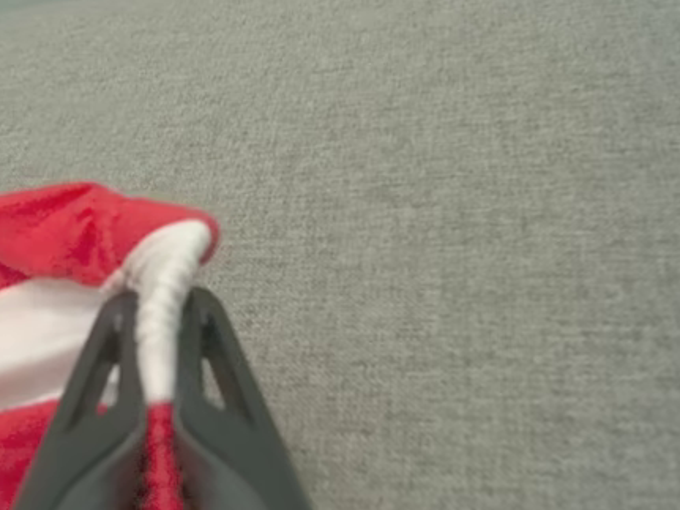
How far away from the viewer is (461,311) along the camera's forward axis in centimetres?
15.4

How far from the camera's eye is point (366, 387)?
0.474 ft

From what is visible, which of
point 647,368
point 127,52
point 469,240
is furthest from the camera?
point 127,52

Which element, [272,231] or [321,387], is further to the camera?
[272,231]

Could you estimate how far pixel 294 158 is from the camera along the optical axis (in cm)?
19.2

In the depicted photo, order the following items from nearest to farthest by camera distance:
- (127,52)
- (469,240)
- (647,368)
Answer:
(647,368), (469,240), (127,52)

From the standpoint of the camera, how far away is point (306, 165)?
18.9 cm

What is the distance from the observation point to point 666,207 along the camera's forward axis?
166mm

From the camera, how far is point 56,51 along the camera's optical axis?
262 mm

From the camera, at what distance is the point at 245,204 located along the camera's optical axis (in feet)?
0.60

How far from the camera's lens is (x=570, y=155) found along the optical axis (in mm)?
181

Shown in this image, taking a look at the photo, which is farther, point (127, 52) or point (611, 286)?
point (127, 52)

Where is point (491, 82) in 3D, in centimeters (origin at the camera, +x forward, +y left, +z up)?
(20.3, -3.5, 4.1)

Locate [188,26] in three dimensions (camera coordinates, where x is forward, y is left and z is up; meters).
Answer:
(0.258, 0.050, 0.077)

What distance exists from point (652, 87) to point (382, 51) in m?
0.07

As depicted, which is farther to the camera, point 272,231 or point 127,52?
point 127,52

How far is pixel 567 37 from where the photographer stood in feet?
0.70

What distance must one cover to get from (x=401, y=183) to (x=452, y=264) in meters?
0.03

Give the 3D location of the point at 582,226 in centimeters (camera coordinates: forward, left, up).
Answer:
(16.5, -4.5, 0.5)

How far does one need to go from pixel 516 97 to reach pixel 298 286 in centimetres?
7.3

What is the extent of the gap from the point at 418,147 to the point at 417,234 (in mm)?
28
